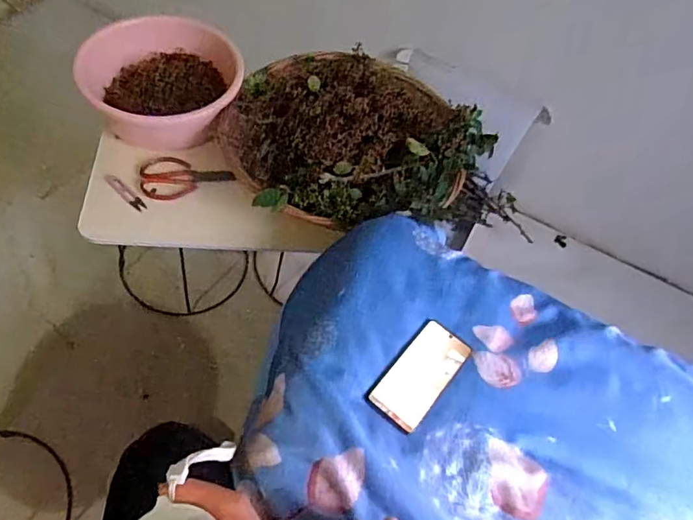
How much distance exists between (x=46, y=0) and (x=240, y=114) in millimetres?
1230

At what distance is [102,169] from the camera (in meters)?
0.961

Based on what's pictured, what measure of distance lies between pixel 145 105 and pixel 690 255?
1.647 m

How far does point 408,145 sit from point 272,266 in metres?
0.557

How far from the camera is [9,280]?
1273mm

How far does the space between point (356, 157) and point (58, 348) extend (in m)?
0.867

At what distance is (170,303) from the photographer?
4.280 feet

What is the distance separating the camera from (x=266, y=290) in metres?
1.379

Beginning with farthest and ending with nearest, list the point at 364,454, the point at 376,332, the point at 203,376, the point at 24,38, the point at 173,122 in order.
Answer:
the point at 24,38
the point at 203,376
the point at 173,122
the point at 376,332
the point at 364,454

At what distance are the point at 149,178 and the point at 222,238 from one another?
0.598ft

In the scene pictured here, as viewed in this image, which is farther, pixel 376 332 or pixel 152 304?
pixel 152 304

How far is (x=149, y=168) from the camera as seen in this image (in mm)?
976

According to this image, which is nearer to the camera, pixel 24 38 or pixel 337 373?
pixel 337 373

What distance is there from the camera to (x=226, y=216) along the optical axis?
0.986m

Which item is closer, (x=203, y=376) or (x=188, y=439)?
(x=188, y=439)

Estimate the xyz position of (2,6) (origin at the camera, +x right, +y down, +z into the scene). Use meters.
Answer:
(-1.118, -0.826, 1.588)

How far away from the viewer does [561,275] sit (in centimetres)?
166.6

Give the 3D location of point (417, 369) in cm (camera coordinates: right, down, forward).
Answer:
(9.8, 15.2, 72.9)

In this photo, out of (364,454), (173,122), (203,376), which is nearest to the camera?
(364,454)

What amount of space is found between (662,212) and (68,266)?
1831 mm

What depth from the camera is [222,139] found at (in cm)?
99.0

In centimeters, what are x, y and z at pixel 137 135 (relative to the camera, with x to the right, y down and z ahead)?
(-41.3, -24.7, 98.9)

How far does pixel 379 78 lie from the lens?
106.3cm
